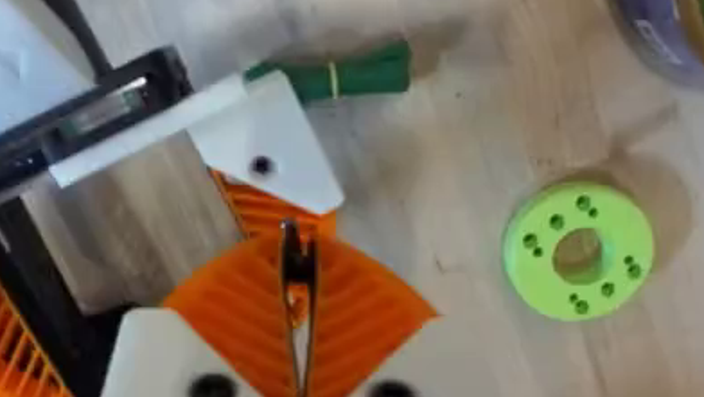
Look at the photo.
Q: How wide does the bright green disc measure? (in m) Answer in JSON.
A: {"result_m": 0.086}
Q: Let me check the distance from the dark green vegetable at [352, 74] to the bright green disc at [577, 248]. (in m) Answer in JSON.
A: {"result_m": 0.185}
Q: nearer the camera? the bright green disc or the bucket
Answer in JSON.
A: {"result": "bucket"}
